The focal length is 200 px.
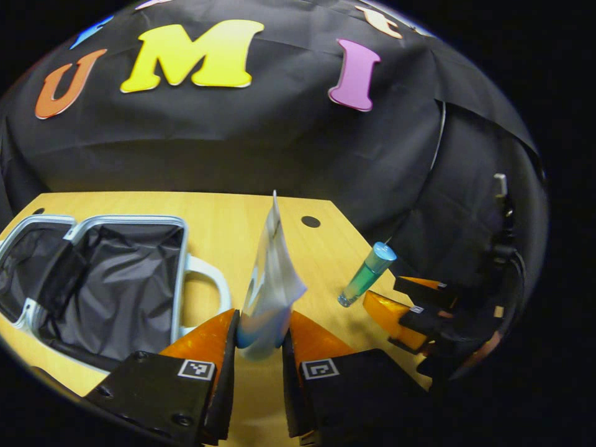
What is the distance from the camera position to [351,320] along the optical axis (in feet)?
0.979

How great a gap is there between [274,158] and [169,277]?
1.379 ft

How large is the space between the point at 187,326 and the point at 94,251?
230 mm

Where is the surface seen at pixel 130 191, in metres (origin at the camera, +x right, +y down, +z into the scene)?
(-0.468, -0.108, 0.401)

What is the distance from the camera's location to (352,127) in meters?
0.513

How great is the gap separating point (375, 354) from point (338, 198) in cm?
62.3

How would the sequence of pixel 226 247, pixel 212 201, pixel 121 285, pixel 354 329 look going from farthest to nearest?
pixel 212 201, pixel 226 247, pixel 354 329, pixel 121 285

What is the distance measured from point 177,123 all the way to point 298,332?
1.690 ft

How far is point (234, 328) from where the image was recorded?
0.105 meters

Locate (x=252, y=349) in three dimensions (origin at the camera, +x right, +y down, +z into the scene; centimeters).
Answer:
(-2.5, 9.2, 9.9)

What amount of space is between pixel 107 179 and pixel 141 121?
0.218 metres

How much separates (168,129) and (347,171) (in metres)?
0.535

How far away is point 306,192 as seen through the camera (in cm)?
61.3

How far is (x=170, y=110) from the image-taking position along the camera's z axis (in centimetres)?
32.2

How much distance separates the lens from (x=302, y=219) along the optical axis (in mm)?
536

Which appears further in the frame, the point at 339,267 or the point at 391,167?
the point at 391,167

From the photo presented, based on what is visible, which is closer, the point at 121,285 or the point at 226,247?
the point at 121,285

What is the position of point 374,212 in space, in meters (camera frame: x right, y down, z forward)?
(0.306, -0.051, 0.739)

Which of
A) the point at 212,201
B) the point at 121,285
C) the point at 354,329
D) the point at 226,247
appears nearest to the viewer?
the point at 121,285

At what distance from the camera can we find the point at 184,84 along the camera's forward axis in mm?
293

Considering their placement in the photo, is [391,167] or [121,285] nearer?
[121,285]

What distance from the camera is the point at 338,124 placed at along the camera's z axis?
0.497 metres

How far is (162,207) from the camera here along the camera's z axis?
40.4 centimetres
